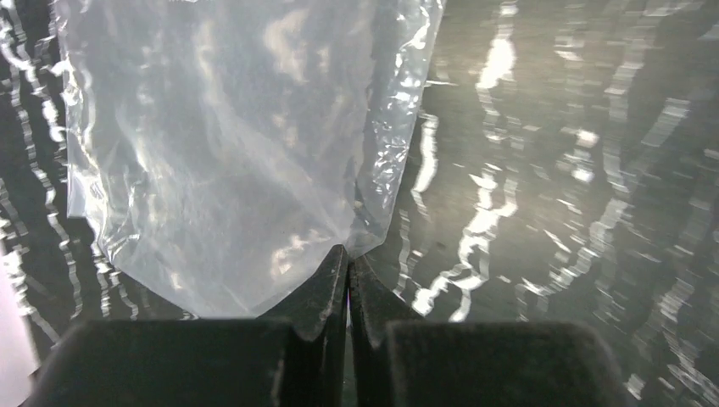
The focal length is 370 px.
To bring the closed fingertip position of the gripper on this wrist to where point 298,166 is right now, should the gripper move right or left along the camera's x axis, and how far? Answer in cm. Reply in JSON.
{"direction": "left", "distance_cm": 3.5}

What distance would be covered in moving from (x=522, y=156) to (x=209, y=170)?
206 mm

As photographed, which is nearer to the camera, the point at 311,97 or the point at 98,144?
the point at 311,97

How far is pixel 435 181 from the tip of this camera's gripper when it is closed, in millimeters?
107

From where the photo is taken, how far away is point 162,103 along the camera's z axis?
0.245 metres

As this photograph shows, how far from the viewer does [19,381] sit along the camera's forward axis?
1.187ft

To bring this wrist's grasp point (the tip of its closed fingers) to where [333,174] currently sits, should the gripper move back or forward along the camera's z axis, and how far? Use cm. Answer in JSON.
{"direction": "forward", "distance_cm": 9.4}

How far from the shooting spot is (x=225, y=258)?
27.6 centimetres

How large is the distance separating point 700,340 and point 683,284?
1.77 inches

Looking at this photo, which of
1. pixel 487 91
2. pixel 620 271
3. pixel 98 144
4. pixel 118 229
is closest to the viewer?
pixel 487 91

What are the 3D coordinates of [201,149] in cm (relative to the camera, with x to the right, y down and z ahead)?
(-10.4, -4.0, 25.2)

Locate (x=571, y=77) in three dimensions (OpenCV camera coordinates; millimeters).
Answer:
(123, -73, 204)

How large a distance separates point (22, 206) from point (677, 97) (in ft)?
1.500

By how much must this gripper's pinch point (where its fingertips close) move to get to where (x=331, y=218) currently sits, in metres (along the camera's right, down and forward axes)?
(-0.013, -0.011, 0.104)

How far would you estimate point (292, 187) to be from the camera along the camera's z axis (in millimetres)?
250

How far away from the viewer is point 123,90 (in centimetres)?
24.7

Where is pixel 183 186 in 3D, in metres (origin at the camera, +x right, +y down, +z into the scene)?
(-0.122, -0.014, 0.263)

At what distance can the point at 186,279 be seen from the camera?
0.287m

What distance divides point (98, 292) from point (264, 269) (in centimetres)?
15.5

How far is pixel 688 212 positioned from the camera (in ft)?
0.712

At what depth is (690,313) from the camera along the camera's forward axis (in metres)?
0.236

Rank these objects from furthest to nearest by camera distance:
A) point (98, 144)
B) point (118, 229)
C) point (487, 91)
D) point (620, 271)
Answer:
point (118, 229), point (98, 144), point (620, 271), point (487, 91)

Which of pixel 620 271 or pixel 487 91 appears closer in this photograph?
pixel 487 91

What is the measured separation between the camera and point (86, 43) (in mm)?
240

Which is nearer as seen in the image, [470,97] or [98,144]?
[470,97]

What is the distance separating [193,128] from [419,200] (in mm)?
159

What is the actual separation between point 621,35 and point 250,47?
21.0 centimetres
